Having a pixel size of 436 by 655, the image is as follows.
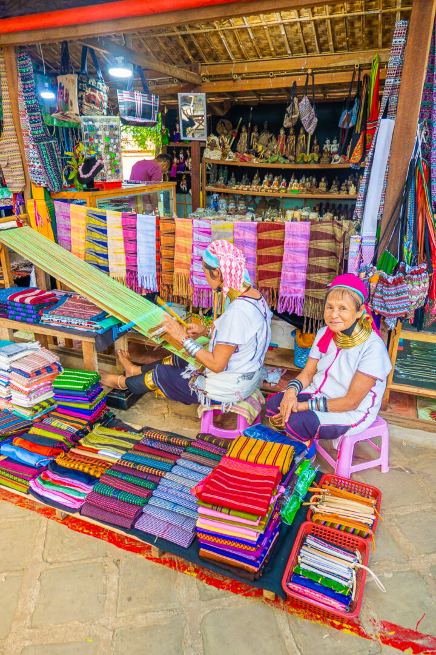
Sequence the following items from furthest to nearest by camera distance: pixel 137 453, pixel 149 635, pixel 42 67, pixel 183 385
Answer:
pixel 42 67
pixel 183 385
pixel 137 453
pixel 149 635

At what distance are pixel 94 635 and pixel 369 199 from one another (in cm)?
284

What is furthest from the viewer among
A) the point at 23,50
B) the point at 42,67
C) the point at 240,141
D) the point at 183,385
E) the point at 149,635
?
the point at 240,141

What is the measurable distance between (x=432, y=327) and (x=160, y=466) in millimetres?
2152

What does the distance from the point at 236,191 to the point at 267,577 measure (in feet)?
19.0

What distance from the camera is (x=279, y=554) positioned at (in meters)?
1.97

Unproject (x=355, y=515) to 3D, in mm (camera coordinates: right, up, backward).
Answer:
(686, -933, -2092)

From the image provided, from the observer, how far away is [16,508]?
7.98 feet

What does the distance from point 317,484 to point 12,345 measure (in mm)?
2328

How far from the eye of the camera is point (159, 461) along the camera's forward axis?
2414mm

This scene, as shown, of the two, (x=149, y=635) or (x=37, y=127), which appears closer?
(x=149, y=635)

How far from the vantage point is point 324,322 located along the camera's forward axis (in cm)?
330

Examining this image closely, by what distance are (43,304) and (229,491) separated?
2.28 m

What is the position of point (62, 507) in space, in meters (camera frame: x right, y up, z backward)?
(-0.85, -0.98, -2.29)

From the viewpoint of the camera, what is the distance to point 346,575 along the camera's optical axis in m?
1.82

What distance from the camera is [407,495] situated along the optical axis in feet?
8.21

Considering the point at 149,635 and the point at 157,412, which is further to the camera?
the point at 157,412

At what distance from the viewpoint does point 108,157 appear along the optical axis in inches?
180

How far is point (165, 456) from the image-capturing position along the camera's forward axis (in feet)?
8.07

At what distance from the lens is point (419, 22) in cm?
238

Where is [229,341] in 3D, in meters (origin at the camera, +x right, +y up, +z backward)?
(0.07, -0.08, -2.47)

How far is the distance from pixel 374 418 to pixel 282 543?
35.9 inches
